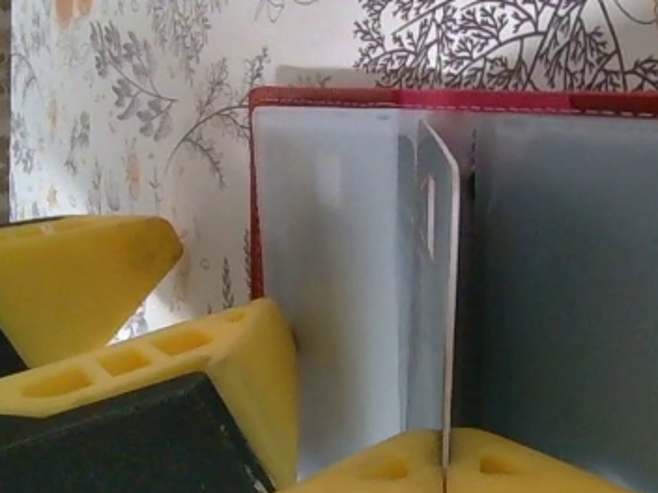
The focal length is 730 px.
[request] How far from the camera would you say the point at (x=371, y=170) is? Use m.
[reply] 0.134 m, roughly.
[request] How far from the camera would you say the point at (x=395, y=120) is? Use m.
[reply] 0.128 m, roughly.
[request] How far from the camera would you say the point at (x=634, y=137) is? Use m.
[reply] 0.085 m, roughly.
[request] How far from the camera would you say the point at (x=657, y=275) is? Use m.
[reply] 0.085 m, roughly.
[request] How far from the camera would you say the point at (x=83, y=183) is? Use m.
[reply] 0.363 m, roughly.
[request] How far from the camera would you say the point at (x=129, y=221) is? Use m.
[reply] 0.238 m, roughly.
